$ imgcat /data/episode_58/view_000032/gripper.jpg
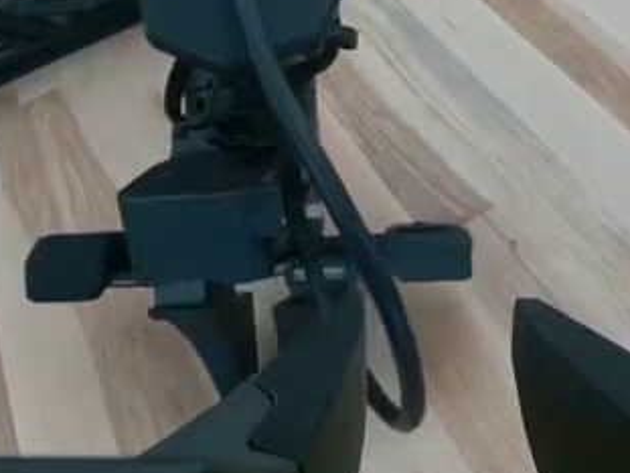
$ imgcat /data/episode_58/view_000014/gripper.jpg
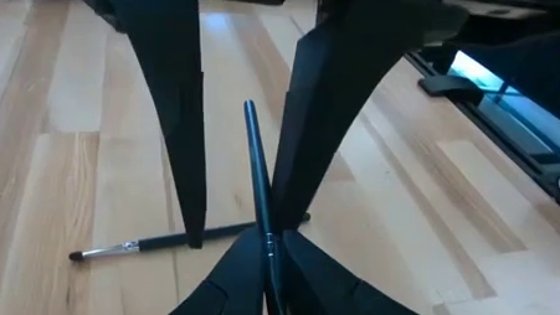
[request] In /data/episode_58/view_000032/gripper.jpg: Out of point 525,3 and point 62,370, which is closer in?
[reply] It's point 62,370.
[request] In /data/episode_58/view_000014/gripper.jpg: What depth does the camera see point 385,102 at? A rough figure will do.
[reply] Roughly 39 centimeters.
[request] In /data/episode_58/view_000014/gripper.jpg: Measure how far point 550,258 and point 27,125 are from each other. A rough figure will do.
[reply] They're about 37 centimeters apart.
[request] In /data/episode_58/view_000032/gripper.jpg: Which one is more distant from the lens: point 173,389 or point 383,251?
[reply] I think point 173,389.
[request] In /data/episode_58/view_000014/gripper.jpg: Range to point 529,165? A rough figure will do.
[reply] I'd estimate 34 centimeters.
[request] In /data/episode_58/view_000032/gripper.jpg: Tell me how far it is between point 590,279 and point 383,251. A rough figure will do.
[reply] Straight line: 11 centimeters.
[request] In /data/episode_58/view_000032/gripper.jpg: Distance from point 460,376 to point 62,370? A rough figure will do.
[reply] 20 centimeters or so.
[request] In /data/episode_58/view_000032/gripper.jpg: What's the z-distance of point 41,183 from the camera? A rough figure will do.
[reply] Close to 42 centimeters.
